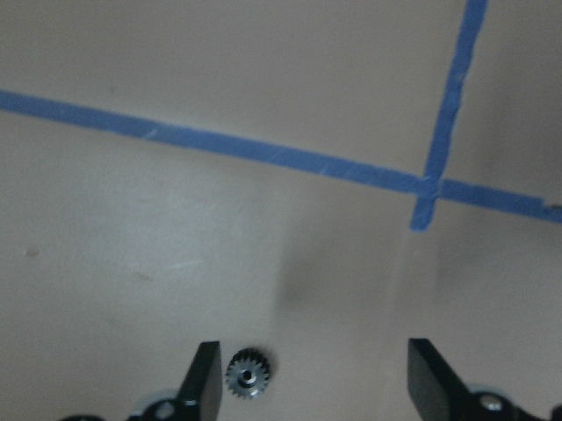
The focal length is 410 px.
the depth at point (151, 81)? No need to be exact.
That's 8 inches.

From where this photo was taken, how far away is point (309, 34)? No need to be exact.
Somewhere near 8 inches.

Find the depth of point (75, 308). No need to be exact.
Roughly 9 inches from the viewpoint.

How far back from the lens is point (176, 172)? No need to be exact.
Its depth is about 8 inches.

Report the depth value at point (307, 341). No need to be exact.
Depth: 8 inches.

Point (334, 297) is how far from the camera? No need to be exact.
Maybe 8 inches.

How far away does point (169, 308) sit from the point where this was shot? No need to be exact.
Maybe 9 inches.

